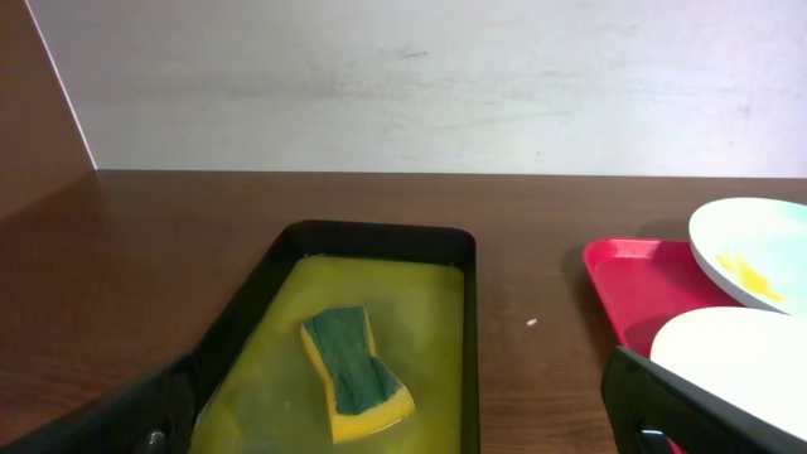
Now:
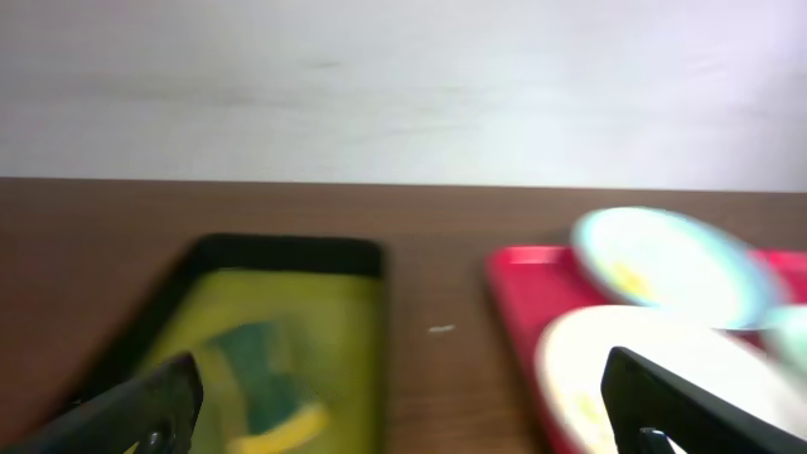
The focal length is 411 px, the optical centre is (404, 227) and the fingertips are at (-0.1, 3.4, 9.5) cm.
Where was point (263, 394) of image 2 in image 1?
[354, 375]
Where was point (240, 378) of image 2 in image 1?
[326, 360]
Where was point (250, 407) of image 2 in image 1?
[337, 388]
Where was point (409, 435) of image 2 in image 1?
[501, 428]
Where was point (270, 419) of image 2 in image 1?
[362, 399]
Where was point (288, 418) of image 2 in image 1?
[381, 399]
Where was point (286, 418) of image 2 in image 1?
[380, 399]
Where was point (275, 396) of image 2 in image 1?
[366, 378]
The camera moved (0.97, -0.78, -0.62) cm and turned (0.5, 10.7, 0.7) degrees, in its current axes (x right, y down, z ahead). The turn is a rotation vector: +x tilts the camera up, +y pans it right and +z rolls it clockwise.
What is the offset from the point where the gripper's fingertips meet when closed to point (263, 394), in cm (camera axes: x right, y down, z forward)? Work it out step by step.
In image 1: (354, 375)
Lens distortion: small, but the shift is too small to rely on once the turn is undone
Estimated depth ≈ 25.5 cm
Right of the camera = (x − centre x) × depth / focal length = (263 − 404) × 25.5 / 411 = -8.7 cm
Down from the camera = (y − centre y) × depth / focal length = (394 − 227) × 25.5 / 411 = 10.4 cm
From the fingertips = (right, down, depth) − fingertips = (-8.7, 10.4, 25.5) − (-0.1, 3.4, 9.5) = (-8.6, 7.0, 16.0) cm
Between the fingers? no
